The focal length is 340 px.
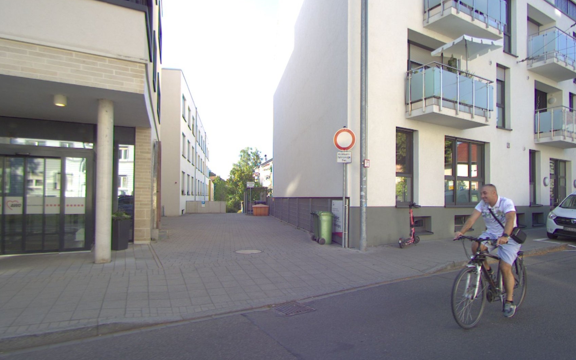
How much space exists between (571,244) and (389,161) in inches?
262

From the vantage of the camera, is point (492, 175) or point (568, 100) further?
point (568, 100)

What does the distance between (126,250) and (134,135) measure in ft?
10.5

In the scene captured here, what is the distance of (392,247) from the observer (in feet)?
33.2

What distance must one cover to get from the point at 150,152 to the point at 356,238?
7823 millimetres

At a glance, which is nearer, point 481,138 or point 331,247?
point 331,247

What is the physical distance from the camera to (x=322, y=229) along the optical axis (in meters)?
9.93

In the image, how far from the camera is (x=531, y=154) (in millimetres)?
15646

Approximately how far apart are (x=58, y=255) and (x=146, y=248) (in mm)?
2267

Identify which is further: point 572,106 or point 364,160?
point 572,106

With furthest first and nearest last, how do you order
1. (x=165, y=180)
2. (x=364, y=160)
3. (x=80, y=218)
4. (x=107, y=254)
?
(x=165, y=180), (x=364, y=160), (x=80, y=218), (x=107, y=254)

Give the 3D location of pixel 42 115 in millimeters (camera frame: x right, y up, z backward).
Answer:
(-5409, 1363, -7278)

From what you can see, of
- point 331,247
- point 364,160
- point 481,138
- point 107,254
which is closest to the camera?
point 107,254

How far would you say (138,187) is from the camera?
9657 millimetres

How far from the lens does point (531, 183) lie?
51.3ft

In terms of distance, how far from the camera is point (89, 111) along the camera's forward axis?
698cm

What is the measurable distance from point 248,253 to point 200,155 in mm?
40262

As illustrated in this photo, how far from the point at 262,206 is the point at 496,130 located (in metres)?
18.7

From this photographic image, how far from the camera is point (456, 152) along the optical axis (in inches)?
603

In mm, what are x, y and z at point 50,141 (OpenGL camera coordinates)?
(-7473, 1161, -10377)

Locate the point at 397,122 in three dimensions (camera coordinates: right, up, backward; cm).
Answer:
(337, 171, -1048)

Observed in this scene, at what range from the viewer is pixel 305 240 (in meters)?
12.5

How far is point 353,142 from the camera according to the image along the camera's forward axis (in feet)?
30.4
